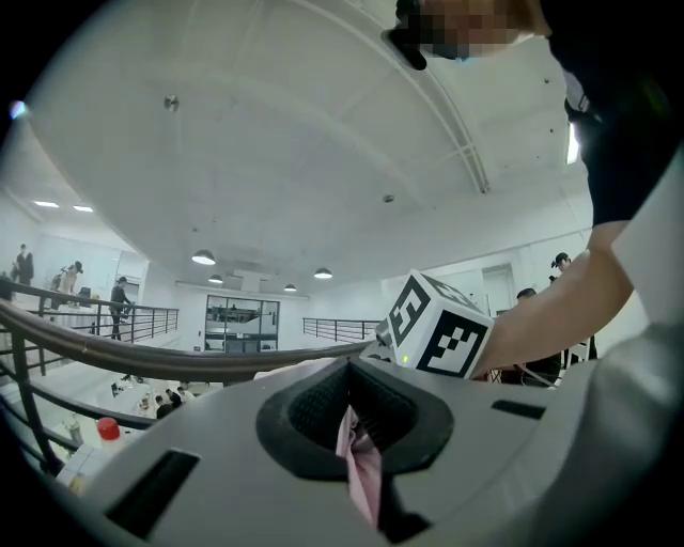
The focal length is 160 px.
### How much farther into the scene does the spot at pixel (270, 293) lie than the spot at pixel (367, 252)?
2.01 m

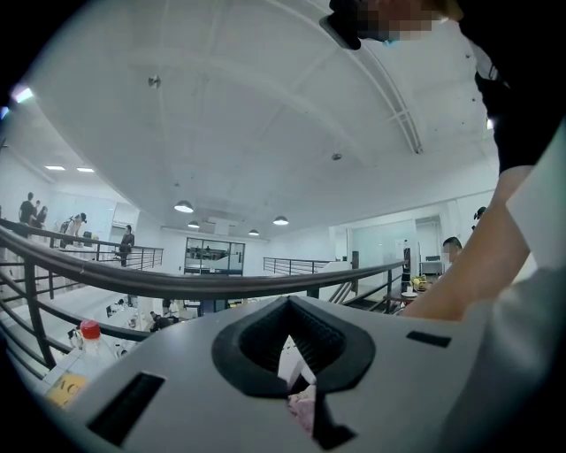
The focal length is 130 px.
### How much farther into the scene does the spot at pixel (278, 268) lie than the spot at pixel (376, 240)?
1.84 m

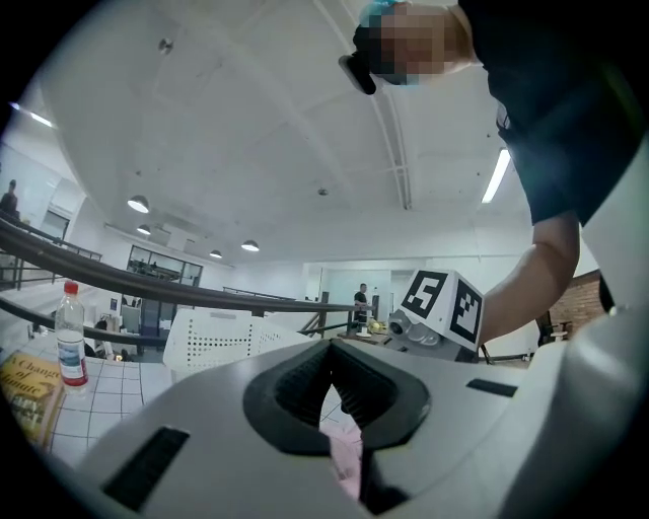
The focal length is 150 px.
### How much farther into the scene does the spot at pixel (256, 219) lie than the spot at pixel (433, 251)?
1.97 m

